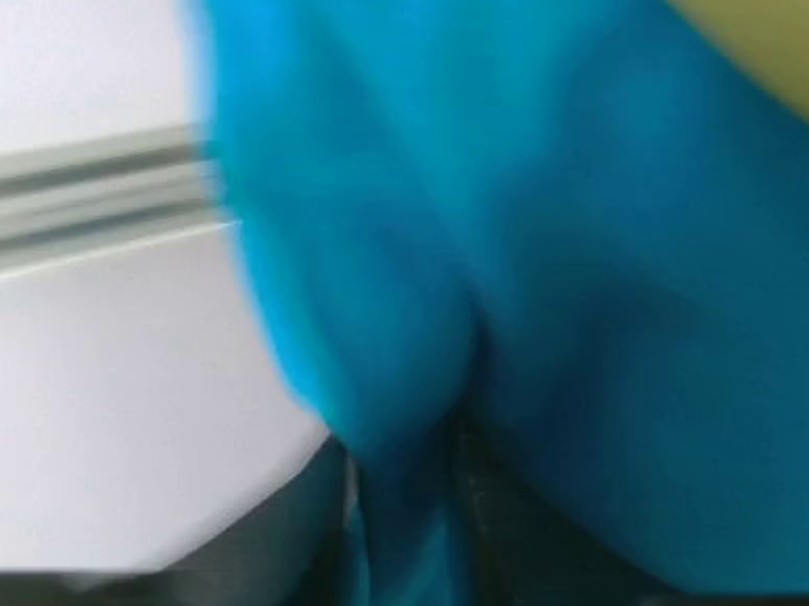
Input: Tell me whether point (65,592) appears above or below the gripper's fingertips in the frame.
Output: below
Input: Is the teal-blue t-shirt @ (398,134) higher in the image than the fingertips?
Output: yes
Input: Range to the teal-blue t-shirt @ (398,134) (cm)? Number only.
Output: 15.1
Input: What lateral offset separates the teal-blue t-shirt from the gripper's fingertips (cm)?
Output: 0.2 to the left
